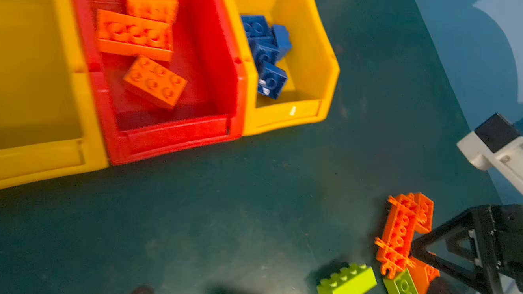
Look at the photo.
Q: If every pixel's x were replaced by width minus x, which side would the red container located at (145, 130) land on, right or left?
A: Right
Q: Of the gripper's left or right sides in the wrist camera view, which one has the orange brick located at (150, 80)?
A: Left
